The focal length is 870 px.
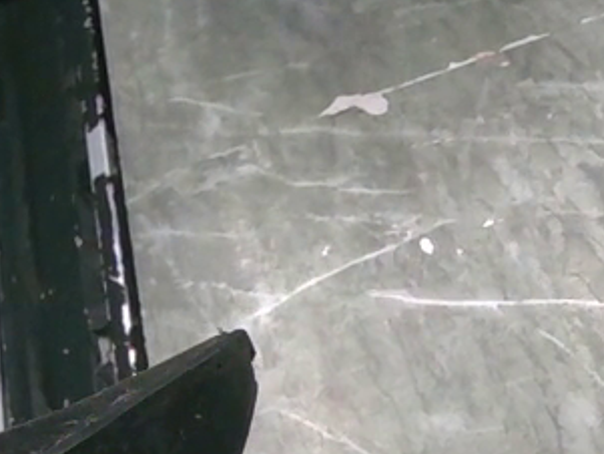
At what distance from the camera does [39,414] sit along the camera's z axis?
42.1 centimetres

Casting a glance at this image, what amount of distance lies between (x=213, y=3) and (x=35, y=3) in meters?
0.10

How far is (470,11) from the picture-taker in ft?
1.39

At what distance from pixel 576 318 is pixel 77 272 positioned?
0.23 metres

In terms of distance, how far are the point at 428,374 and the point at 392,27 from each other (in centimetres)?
17.7

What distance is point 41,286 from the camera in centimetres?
44.8

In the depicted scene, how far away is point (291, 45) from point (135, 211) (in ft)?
0.36

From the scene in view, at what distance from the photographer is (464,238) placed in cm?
37.9

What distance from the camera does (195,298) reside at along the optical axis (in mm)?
417

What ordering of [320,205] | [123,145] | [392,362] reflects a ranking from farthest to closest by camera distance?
[123,145] > [320,205] > [392,362]

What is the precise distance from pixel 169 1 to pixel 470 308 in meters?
0.24

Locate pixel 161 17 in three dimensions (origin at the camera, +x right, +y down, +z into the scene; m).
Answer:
(-0.069, -0.109, 0.493)

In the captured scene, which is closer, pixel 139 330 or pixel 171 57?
pixel 139 330

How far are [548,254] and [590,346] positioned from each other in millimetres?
45

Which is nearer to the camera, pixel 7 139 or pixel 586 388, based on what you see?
pixel 586 388

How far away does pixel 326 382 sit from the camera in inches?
14.84

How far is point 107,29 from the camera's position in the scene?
0.50 m

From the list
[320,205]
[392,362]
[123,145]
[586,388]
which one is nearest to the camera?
[586,388]

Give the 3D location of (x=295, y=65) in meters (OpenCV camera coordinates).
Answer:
(-0.001, -0.080, 0.449)

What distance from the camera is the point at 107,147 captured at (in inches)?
18.51

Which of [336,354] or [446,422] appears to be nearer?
[446,422]

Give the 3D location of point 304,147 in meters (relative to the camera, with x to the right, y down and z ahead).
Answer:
(0.003, -0.037, 0.428)

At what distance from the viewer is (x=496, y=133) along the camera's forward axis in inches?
15.46
